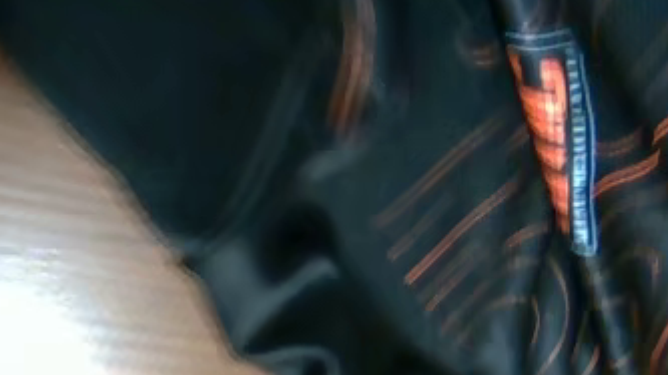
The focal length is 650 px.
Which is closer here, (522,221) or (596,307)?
(522,221)

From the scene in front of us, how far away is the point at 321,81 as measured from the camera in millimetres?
168

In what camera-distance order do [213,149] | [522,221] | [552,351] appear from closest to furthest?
[213,149], [522,221], [552,351]

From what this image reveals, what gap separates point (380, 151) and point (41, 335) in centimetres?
10.1

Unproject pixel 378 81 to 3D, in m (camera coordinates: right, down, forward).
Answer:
(0.010, -0.027, 0.175)

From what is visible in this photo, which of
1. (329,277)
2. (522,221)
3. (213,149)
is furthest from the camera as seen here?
(522,221)

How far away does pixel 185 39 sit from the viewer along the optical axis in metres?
0.149

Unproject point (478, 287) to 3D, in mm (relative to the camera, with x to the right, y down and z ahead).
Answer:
(44, 32, 214)

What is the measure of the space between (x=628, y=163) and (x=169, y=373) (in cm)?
15.8

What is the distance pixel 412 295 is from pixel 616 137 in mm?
81

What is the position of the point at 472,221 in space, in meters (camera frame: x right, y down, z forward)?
(0.040, 0.011, 0.204)

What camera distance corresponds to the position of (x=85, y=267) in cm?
15.2

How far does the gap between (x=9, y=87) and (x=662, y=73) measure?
18.9 centimetres

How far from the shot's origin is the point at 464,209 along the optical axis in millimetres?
201

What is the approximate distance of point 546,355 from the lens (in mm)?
238

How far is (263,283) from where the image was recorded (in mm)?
177

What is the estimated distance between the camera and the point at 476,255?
0.209 metres

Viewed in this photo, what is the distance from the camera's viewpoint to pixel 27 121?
137 millimetres

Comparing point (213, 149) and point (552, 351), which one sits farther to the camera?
point (552, 351)

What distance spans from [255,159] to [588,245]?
12.3 cm

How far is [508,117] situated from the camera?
0.198 meters
